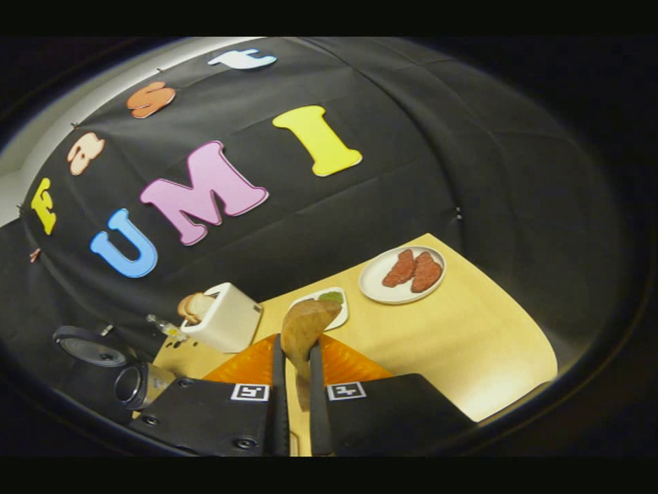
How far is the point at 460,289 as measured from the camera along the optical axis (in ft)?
1.065

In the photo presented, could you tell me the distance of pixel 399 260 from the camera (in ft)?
1.562

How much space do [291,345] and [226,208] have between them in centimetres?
53.6

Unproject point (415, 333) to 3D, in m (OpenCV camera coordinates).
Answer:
(0.156, 0.161, 0.304)

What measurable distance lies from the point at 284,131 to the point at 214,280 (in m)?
0.597

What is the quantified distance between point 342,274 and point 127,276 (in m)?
0.889

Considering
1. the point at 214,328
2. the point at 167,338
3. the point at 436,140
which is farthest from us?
the point at 167,338

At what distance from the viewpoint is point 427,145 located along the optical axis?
20.84 inches

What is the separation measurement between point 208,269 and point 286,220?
337mm

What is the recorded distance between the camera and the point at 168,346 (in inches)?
24.78

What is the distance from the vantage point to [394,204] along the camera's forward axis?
61.7 cm

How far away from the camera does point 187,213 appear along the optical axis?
511 millimetres

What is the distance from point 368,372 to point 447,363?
0.788 feet

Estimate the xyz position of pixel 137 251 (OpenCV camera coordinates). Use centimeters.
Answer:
(-70.0, -0.2, 51.3)

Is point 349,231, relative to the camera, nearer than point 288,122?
No

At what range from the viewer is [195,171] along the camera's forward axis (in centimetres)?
45.1

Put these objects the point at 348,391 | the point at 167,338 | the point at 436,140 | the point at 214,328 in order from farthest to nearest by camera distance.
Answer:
the point at 167,338
the point at 436,140
the point at 214,328
the point at 348,391

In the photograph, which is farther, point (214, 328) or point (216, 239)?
point (216, 239)

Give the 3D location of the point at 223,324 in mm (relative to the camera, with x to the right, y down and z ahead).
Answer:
(-244, 208, 412)

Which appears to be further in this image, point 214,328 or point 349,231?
point 349,231

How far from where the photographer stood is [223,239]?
576 mm

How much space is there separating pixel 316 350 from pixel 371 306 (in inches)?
12.80

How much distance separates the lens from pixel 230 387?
0.058 meters
